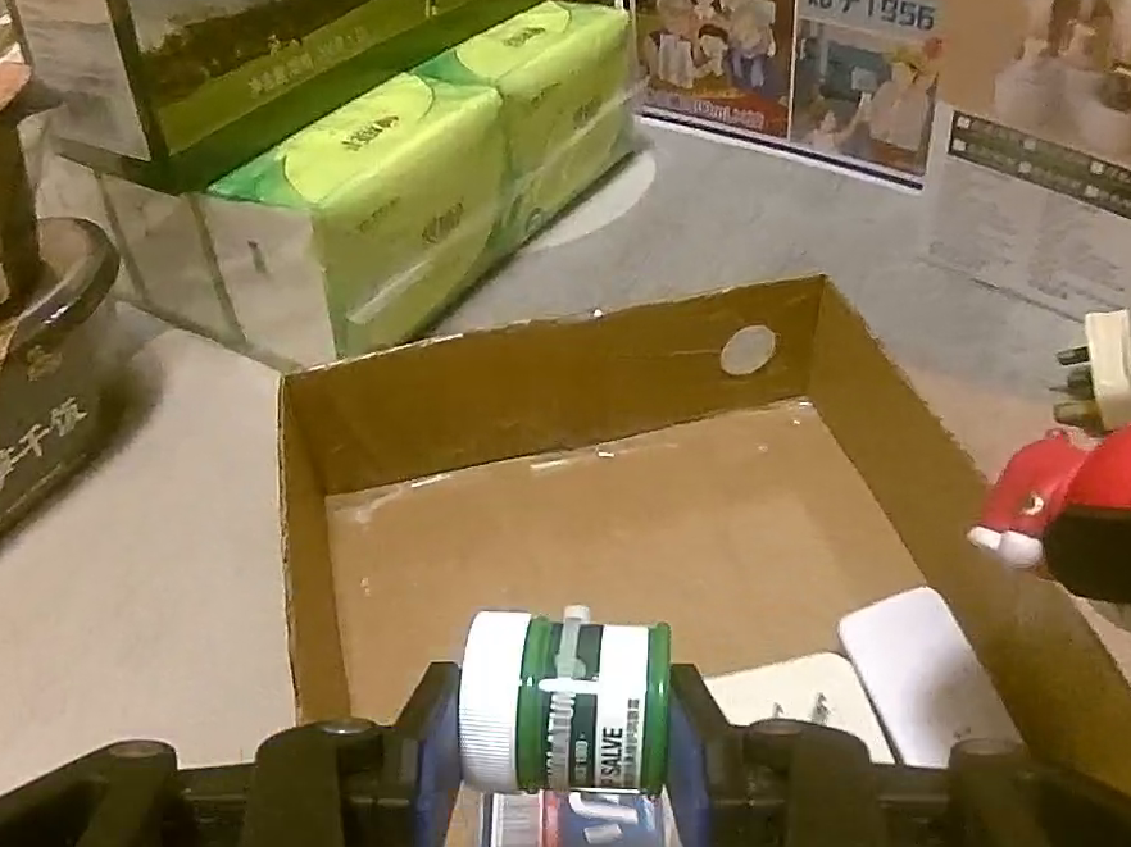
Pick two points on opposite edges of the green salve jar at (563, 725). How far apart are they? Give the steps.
True span ≈ 2.7 cm
Edges: (562, 791), (566, 612)
Apparent span = √((566 - 562)² + (791 - 612)²) = 179 px
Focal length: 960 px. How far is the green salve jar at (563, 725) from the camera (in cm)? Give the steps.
Depth = focal length × true span / apparent span = 960 × 2.7 / 179 = 14.5 cm
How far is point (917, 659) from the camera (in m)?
0.282
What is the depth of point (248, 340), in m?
0.441
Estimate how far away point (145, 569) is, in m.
0.355
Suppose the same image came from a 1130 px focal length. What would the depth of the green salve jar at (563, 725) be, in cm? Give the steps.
Depth = focal length × true span / apparent span = 1130 × 2.7 / 179 = 17.0 cm
